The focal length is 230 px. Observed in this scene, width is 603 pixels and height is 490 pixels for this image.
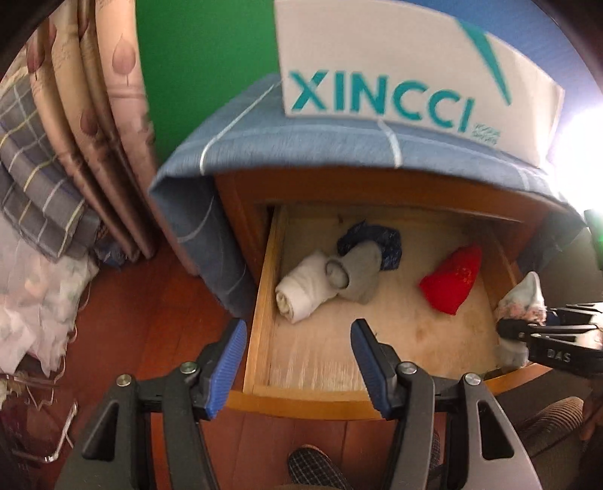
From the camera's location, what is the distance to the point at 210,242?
241 millimetres

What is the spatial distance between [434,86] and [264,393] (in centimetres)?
30.5

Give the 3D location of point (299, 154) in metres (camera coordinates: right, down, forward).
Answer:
(0.001, -0.063, 0.130)

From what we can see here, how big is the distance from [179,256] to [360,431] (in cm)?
63.4

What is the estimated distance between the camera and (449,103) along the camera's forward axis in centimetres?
12.8

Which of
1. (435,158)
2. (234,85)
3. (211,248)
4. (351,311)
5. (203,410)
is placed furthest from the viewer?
(234,85)

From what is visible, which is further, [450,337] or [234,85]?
[234,85]

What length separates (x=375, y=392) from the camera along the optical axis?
0.07 m

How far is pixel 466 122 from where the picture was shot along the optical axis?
0.14m

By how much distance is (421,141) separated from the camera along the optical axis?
13.1cm

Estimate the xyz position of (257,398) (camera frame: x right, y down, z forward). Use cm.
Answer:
(-2.7, 9.6, 13.6)

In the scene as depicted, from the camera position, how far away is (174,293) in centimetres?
62.7

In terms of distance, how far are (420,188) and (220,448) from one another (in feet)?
2.00

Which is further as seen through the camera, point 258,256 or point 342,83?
point 258,256

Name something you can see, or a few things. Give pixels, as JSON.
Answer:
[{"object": "white box", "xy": [415, 64]}]

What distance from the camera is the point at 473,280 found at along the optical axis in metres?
0.26

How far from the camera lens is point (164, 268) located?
0.68 meters

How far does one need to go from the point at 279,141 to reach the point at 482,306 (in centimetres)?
37.1
